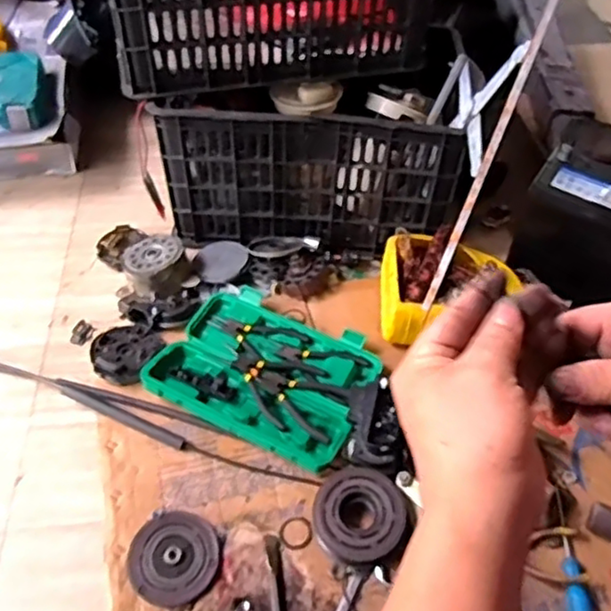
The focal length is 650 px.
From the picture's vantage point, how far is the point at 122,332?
1.016 meters

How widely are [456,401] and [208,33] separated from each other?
0.791 m

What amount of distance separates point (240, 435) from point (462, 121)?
552 mm

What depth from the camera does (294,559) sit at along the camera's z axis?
2.635 ft

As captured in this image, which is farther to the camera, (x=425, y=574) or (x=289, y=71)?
(x=289, y=71)

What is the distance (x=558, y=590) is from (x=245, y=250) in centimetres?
67.5

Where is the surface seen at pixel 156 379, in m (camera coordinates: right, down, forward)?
(-0.207, 0.101, 0.915)

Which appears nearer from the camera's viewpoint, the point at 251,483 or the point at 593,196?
the point at 251,483

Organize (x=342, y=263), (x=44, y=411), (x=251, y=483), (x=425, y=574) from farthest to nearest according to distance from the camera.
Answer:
(x=342, y=263), (x=44, y=411), (x=251, y=483), (x=425, y=574)

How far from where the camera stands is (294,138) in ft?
3.222

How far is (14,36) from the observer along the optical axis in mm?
1378

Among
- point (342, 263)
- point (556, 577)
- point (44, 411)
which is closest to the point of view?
point (556, 577)

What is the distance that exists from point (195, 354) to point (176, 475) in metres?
0.180

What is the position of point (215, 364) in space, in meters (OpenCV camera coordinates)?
(-0.131, 0.085, 0.959)

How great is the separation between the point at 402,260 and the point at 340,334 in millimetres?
152

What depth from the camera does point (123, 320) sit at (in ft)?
3.386

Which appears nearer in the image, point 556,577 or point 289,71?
point 556,577

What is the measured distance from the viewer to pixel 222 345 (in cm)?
98.2

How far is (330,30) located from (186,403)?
593mm

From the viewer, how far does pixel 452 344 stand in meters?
0.343

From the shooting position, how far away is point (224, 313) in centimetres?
103.3

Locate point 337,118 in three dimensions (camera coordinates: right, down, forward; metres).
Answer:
(0.047, -0.280, 0.944)

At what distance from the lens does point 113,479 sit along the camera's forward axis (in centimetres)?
87.1
